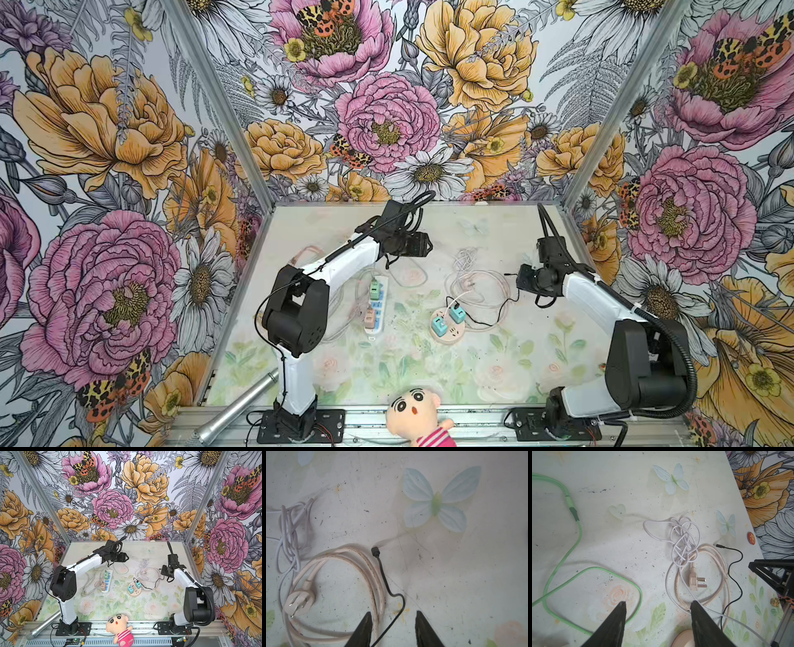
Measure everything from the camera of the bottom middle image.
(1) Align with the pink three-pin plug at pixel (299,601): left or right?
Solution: Pretty sure it's left.
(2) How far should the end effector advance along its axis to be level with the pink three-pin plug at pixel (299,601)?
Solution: Roughly 5.9 centimeters ahead of the tips.
